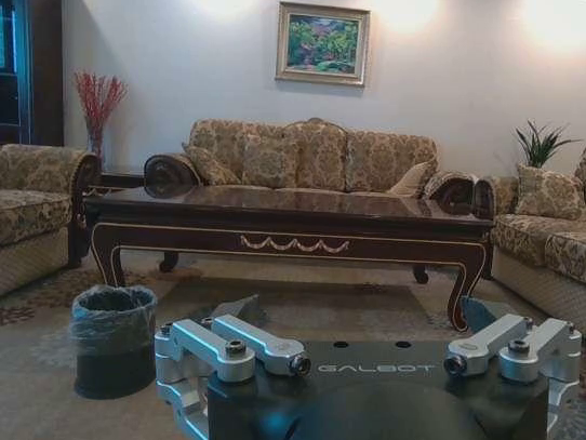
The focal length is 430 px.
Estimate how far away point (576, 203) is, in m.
2.508
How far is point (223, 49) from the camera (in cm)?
364.8
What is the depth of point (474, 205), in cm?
299.6
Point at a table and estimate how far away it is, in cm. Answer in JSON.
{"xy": [292, 205], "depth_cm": 189.7}
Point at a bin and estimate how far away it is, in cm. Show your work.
Pixel: (112, 337)
Opposite edges: (111, 398), (113, 287)
Size in pixels = √((113 − 111)² + (398 − 287)²) = 111 px
Physical size ≈ 34.4 cm
Depth = focal length × physical size ÷ size in pixels = 430 × 34.4 ÷ 111 = 133.3 cm
